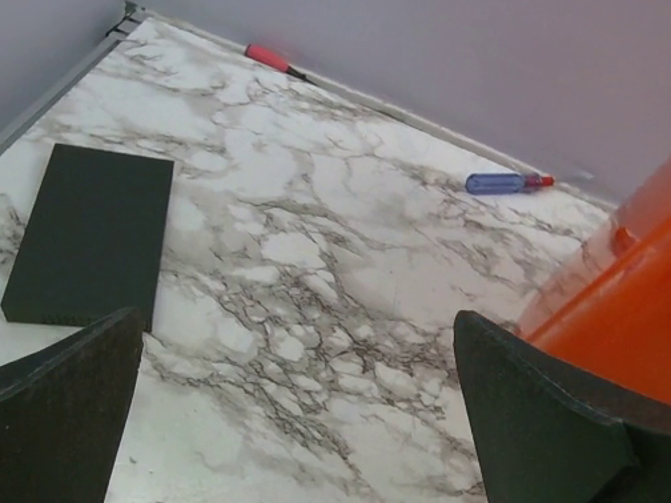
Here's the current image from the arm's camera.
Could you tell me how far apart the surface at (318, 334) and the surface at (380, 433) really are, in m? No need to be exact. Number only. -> 0.09
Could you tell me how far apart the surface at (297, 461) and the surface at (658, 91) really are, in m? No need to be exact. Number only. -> 0.54
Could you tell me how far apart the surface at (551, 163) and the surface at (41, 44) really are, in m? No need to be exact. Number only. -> 0.60
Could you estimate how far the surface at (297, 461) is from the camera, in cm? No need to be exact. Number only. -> 37
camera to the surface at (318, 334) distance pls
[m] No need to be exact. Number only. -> 0.43
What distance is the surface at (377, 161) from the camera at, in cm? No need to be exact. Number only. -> 59
